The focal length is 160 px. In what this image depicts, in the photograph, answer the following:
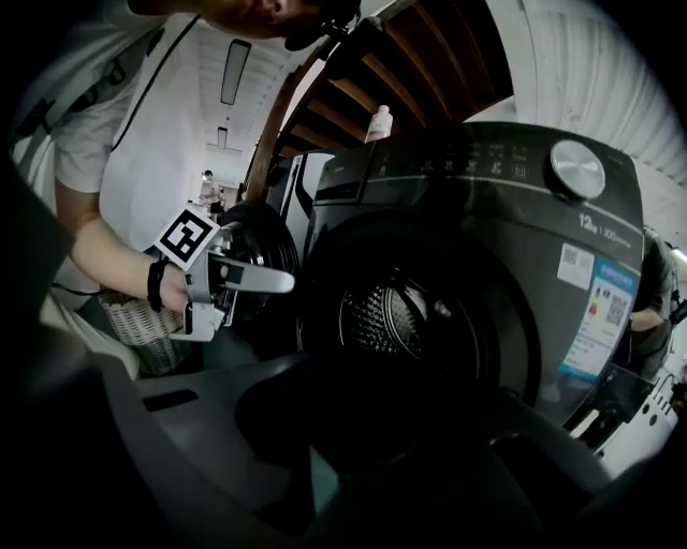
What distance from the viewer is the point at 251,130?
2.55m

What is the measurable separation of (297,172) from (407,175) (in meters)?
0.70

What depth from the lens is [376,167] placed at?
23.4cm

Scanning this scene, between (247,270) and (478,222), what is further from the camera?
(247,270)

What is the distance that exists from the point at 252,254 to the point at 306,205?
387mm

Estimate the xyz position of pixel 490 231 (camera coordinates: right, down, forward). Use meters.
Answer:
(0.145, -0.038, 0.123)

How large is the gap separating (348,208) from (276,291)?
0.20 meters

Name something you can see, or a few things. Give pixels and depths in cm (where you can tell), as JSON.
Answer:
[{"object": "dark front-loading washing machine", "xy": [505, 213]}, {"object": "drum", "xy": [392, 316]}, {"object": "round knob", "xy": [578, 169]}, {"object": "white bottle", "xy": [379, 124], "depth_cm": 33.9}]

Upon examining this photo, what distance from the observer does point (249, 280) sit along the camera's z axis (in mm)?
168

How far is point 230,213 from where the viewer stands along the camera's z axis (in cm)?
46.8

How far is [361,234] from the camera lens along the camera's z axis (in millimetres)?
266

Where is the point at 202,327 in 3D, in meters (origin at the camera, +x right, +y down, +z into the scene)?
(-0.181, 0.075, 0.162)

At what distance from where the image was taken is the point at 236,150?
354.8 centimetres

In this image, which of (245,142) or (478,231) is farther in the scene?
(245,142)

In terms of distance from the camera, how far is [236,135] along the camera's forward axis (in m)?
2.75

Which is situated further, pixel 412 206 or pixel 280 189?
pixel 280 189

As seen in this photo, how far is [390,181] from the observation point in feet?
0.70

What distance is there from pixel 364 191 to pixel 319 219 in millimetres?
152
